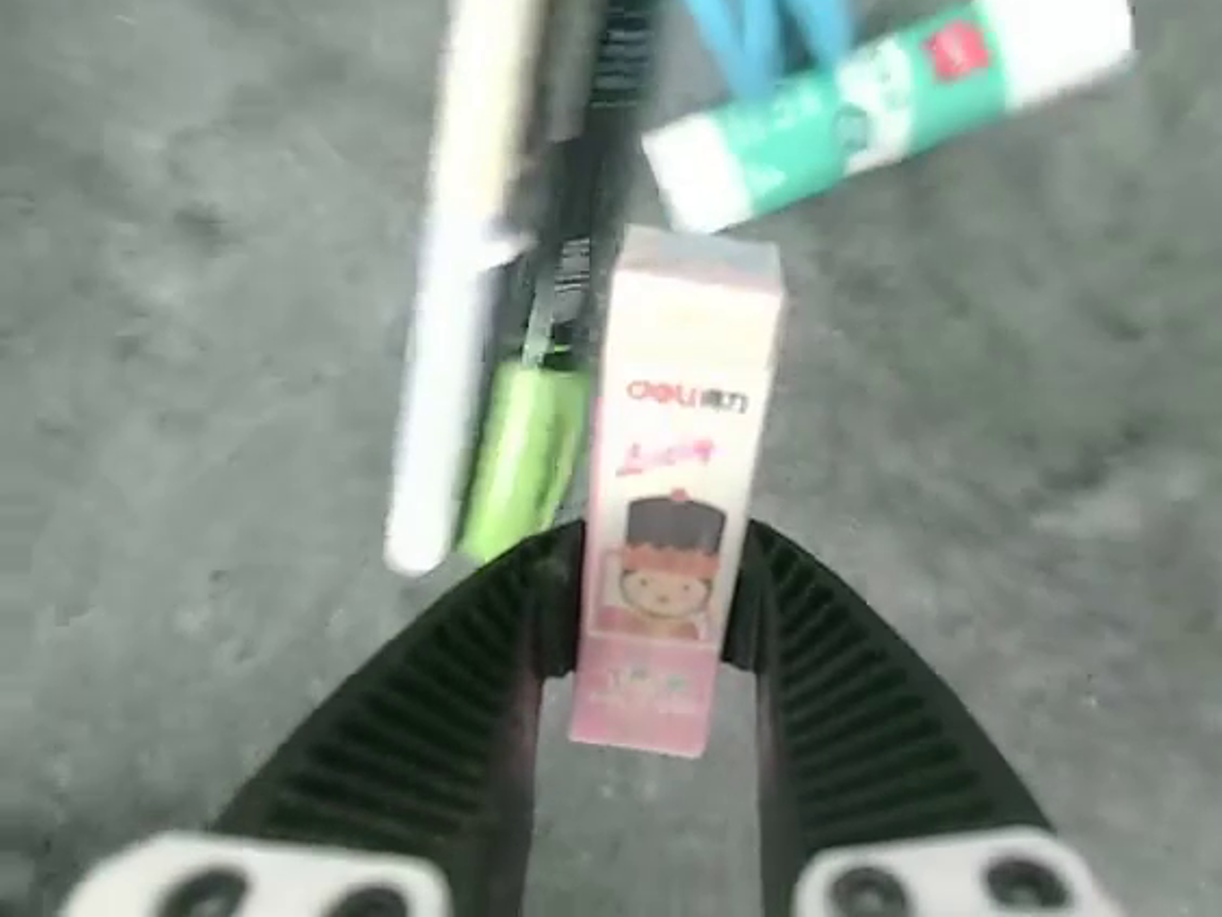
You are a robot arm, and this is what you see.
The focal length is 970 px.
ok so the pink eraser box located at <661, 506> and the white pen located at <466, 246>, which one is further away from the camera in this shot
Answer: the white pen
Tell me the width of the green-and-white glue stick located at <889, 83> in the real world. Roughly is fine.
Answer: 2 centimetres
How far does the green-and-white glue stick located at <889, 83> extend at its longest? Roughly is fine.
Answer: 8 centimetres
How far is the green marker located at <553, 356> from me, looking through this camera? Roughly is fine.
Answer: 18 centimetres
